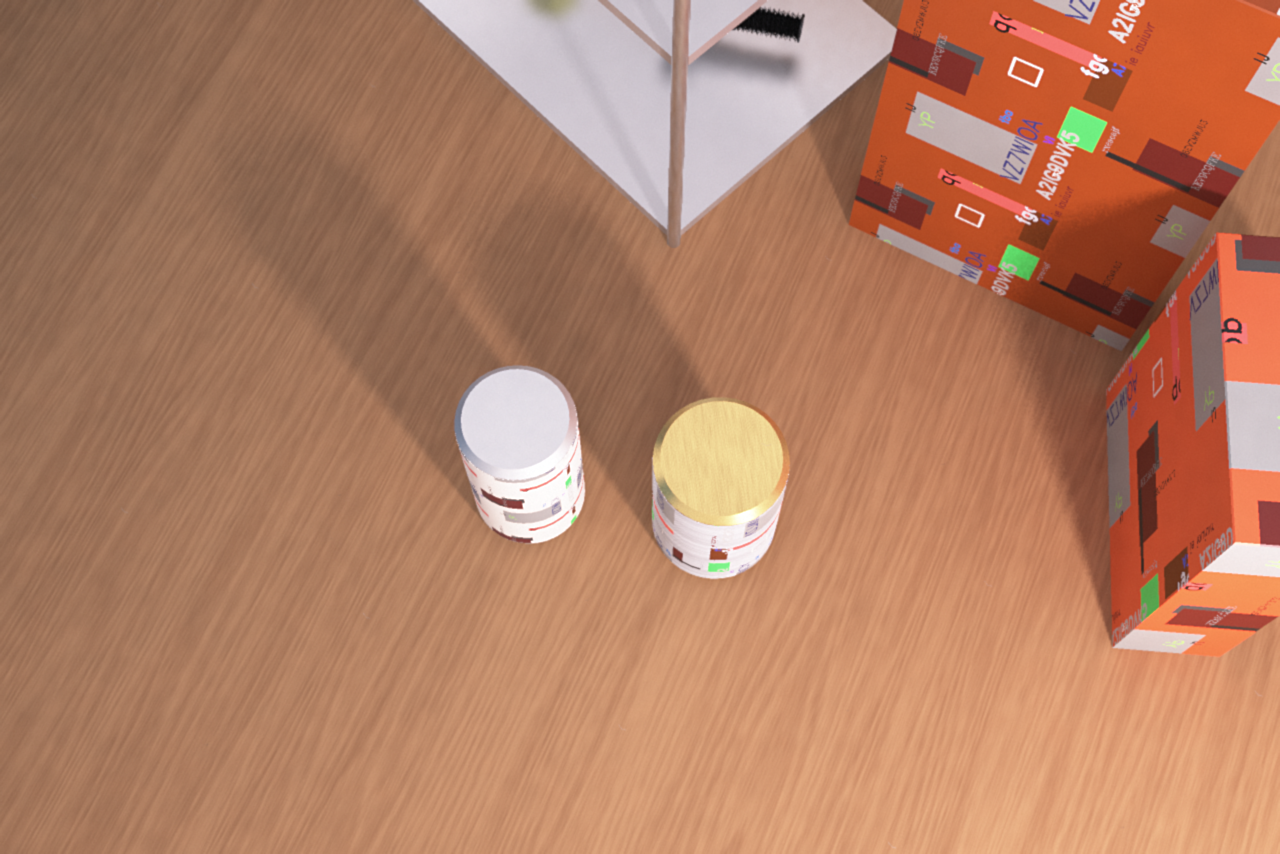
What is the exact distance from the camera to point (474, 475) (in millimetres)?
858

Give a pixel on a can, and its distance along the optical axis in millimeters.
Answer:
(718,486), 842 millimeters

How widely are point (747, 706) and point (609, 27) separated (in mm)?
469

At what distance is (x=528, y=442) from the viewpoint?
838 mm

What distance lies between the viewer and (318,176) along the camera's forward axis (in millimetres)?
1038

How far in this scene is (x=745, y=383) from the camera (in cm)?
98.3

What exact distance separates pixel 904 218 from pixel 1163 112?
0.740 ft

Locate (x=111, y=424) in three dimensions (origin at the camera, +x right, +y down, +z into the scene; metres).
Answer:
(-0.327, -0.002, 0.974)

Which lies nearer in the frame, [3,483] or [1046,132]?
[1046,132]

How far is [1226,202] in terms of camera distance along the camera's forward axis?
1.029 meters

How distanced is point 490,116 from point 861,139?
0.813 ft

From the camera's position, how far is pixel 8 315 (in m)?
1.002

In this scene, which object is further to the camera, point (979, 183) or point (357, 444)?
point (357, 444)

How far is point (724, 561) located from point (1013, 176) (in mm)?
272

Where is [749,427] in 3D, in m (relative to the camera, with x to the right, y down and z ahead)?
(0.059, 0.000, 0.854)

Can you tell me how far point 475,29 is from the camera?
3.513 ft

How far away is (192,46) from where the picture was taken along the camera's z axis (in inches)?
42.36

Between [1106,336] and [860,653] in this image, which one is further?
[1106,336]
